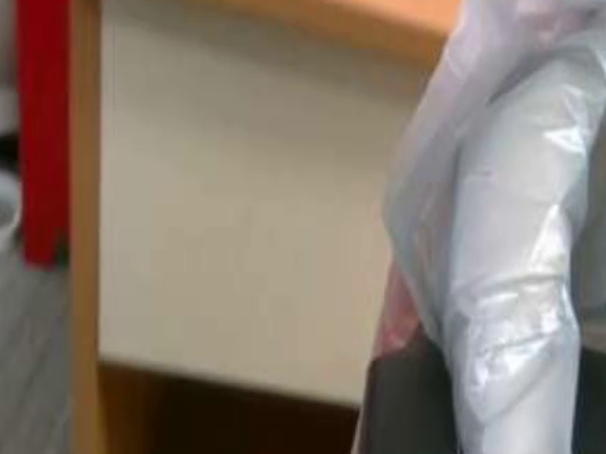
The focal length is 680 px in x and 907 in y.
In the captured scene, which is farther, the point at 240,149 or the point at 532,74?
the point at 240,149

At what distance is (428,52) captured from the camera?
0.287m

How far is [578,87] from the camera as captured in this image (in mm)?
100

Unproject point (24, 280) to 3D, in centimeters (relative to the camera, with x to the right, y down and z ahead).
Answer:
(-33.2, 5.2, 88.8)

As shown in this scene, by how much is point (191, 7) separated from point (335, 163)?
7.8cm

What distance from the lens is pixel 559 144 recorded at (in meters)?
0.097

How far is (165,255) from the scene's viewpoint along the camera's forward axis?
344 millimetres

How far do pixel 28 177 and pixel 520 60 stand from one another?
84.9cm

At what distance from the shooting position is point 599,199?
0.109 m

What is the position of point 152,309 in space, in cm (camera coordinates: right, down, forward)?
(-7.3, 3.2, 35.5)

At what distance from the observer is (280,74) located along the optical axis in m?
0.307

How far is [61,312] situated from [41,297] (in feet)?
0.112

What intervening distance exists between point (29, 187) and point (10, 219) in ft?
0.307

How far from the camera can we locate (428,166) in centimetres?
11.4

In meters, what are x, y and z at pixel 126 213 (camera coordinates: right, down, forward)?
(-0.080, -0.004, 0.337)

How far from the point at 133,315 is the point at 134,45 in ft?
0.341

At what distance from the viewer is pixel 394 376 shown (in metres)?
0.112

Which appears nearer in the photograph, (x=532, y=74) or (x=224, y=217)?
(x=532, y=74)

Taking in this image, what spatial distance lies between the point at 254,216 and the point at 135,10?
8.3 cm

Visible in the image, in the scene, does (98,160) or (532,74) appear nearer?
(532,74)

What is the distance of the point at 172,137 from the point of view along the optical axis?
1.056ft
